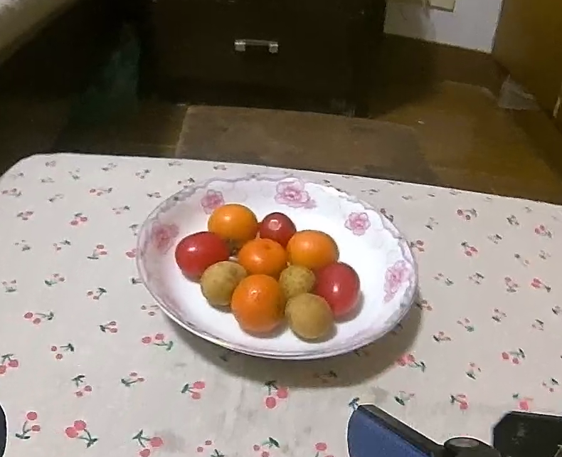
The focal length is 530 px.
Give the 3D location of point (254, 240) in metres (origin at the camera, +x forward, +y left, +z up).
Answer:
(0.360, 0.018, -0.008)

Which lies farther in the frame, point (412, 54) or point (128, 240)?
point (412, 54)

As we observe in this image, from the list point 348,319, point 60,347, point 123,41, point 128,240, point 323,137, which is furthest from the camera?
point 123,41

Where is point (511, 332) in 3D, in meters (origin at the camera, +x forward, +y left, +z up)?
(0.357, -0.171, -0.070)

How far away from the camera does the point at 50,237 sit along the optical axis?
38.4 cm

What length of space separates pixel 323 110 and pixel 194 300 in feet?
3.198

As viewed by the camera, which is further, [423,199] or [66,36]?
[66,36]

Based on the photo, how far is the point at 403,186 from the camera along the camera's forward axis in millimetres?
482

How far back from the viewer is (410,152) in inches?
23.06

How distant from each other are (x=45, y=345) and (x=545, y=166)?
124.6cm

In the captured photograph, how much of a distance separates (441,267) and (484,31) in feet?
4.416

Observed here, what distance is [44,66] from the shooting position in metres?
0.644

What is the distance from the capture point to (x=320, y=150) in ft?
1.852

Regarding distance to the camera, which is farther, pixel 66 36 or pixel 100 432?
pixel 66 36

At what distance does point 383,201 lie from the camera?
46.1cm

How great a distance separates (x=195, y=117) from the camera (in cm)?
60.5

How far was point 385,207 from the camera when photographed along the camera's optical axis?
0.456m

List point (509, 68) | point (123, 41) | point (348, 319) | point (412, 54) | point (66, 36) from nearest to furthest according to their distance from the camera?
point (348, 319)
point (66, 36)
point (123, 41)
point (509, 68)
point (412, 54)

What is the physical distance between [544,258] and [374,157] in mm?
214

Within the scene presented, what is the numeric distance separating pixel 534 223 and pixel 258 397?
32.5 centimetres

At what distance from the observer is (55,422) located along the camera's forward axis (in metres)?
0.257

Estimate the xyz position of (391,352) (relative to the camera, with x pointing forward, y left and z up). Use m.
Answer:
(0.332, -0.073, -0.078)

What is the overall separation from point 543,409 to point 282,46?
98.9 centimetres
